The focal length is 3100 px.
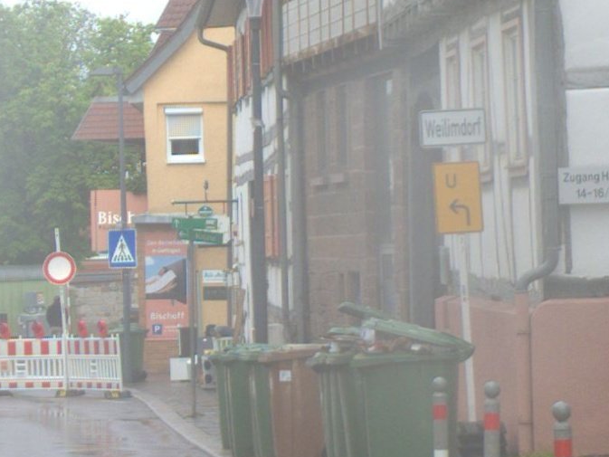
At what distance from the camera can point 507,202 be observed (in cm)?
2744

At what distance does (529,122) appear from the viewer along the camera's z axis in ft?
92.0

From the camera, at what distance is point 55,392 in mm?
55974

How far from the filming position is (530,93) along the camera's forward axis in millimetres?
28209

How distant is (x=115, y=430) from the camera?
180 ft

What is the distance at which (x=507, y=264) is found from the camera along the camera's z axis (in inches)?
1196
